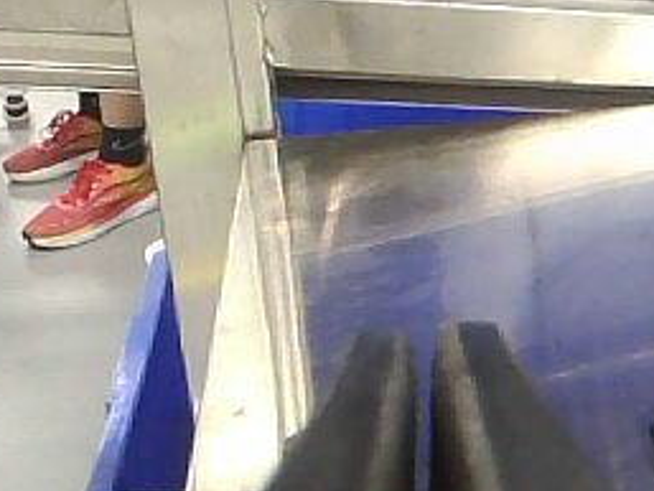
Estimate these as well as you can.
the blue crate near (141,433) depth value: 92.3 centimetres
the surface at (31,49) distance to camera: 69.1 centimetres
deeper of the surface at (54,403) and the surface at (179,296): The surface at (54,403)
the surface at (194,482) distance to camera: 40.1 centimetres
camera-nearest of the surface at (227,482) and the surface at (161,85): The surface at (227,482)
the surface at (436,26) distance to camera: 63.1 centimetres
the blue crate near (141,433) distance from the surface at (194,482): 53.3 centimetres
